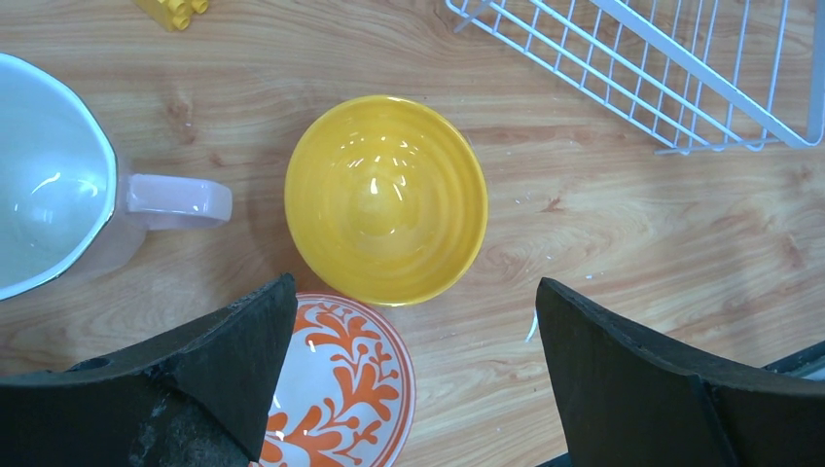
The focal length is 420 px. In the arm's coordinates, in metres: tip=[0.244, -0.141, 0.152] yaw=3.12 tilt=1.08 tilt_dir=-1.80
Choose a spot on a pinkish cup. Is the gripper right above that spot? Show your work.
Pinkish cup: at (58, 195)
Where the gripper would land: (354, 290)
Error right in the picture ≈ -0.152 m
Error up in the picture ≈ 0.047 m
Picture right, in the arm's axes = (cos(yaw), sin(yaw)) = (cos(3.12), sin(3.12)) = (-1.000, 0.022)
Picture up, in the arm's axes = (-sin(yaw), cos(yaw)) = (-0.022, -1.000)
Move = error right × picture right + error up × picture up = -0.152 × (-1.000, 0.022) + 0.047 × (-0.022, -1.000) = (0.151, -0.050) m
Target = tip + move = (0.244, -0.141) + (0.151, -0.050) = (0.395, -0.191) m
Distance to move = √(0.151² + (-0.050)²) = 0.159 m
Lined up (within 0.02 m)? 0.159 ≥ 0.02, so no
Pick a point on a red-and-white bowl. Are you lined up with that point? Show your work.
Red-and-white bowl: at (340, 389)
Where the gripper would land: (354, 290)
Error right in the picture ≈ 0.003 m
Error up in the picture ≈ -0.061 m
Picture right, in the arm's axes = (cos(yaw), sin(yaw)) = (cos(3.12), sin(3.12)) = (-1.000, 0.022)
Picture up, in the arm's axes = (-sin(yaw), cos(yaw)) = (-0.022, -1.000)
Move = error right × picture right + error up × picture up = 0.003 × (-1.000, 0.022) + (-0.061) × (-0.022, -1.000) = (-0.002, 0.061) m
Target = tip + move = (0.244, -0.141) + (-0.002, 0.061) = (0.242, -0.080) m
Distance to move = √((-0.002)² + 0.061²) = 0.061 m
Lined up (within 0.02 m)? 0.061 ≥ 0.02, so no
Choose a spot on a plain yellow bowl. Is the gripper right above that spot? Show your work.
Plain yellow bowl: at (386, 197)
Where the gripper would land: (354, 290)
Error right in the picture ≈ 0.028 m
Error up in the picture ≈ 0.062 m
Picture right, in the arm's axes = (cos(yaw), sin(yaw)) = (cos(3.12), sin(3.12)) = (-1.000, 0.022)
Picture up, in the arm's axes = (-sin(yaw), cos(yaw)) = (-0.022, -1.000)
Move = error right × picture right + error up × picture up = 0.028 × (-1.000, 0.022) + 0.062 × (-0.022, -1.000) = (-0.029, -0.061) m
Target = tip + move = (0.244, -0.141) + (-0.029, -0.061) = (0.215, -0.202) m
Distance to move = √((-0.029)² + (-0.061)²) = 0.068 m
Lined up (within 0.02 m)? 0.068 ≥ 0.02, so no
